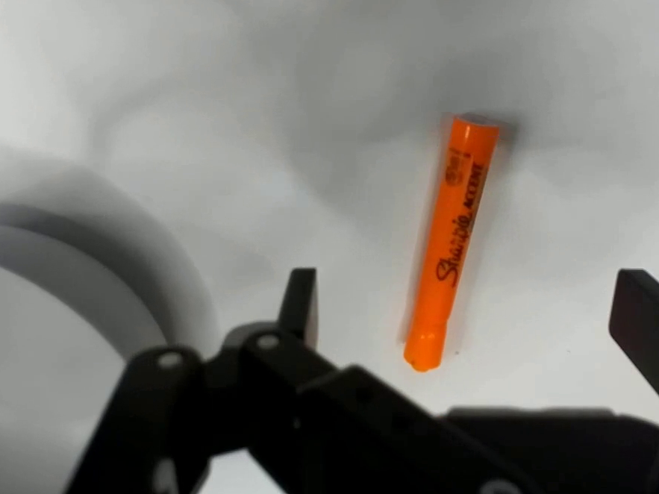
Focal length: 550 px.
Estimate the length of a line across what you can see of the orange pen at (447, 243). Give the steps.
True span ≈ 1.7 cm
Endpoints: (428, 238), (466, 248)
Span in the image = √((466 - 428)² + (248 - 238)²) = 39 px
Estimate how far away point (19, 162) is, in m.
0.242
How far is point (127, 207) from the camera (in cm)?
24.8
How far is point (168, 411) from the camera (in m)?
0.093
